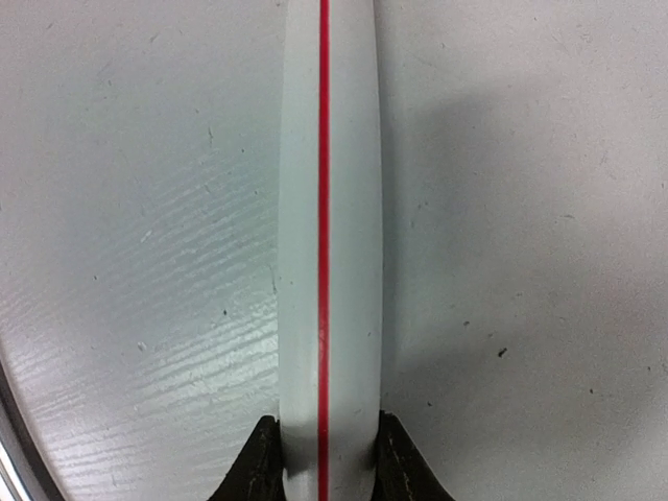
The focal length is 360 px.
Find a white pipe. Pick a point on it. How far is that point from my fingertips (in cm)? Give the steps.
Where the fingertips would meet: pixel (334, 430), depth ≈ 9.4 cm
White pipe: pixel (330, 224), depth ≈ 9.1 cm
Ahead = object depth - fingertip depth = 9.1 - 9.4 = -0.3 cm
Right of the fingertips ≈ -0.1 cm
Down from the fingertips ≈ -5.8 cm
Straight-line distance = sqrt(ahead^2 + right^2 + down^2) = sqrt((-0.3)^2 + (-0.1)^2 + (-5.8)^2) = 5.8 cm
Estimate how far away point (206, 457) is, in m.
0.103
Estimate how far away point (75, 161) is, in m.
0.114
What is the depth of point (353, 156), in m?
0.092
